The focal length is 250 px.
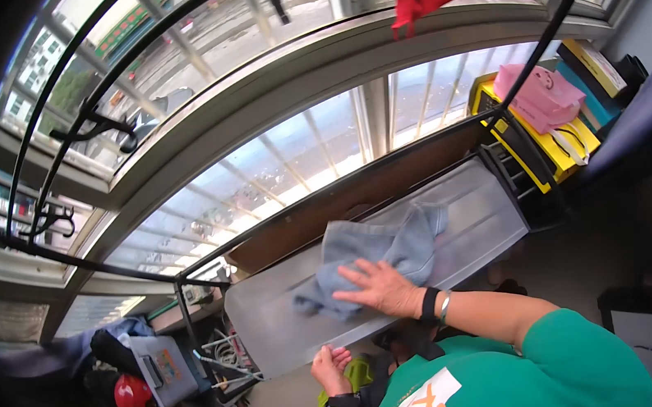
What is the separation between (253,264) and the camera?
69.3cm

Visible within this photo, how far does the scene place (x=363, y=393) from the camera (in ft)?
1.24

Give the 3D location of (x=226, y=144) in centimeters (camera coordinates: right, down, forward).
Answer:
(-16.0, -9.6, 37.6)

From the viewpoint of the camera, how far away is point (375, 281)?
1.381 ft

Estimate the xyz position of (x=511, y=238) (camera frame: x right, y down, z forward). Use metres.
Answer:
(0.422, 0.072, 0.461)

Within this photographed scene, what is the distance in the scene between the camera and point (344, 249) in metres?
0.54

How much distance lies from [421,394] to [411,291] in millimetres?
216

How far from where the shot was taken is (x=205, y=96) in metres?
0.29

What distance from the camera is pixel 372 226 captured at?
1.789 feet

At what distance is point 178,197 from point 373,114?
52.8 cm

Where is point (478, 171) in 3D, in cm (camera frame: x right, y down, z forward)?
(37.5, -8.8, 54.6)

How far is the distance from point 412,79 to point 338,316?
1.44 m

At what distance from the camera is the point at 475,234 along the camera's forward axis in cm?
54.4

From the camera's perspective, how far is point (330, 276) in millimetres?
459

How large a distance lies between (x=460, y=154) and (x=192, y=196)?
28.54 inches

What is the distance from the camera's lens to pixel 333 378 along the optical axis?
405 mm
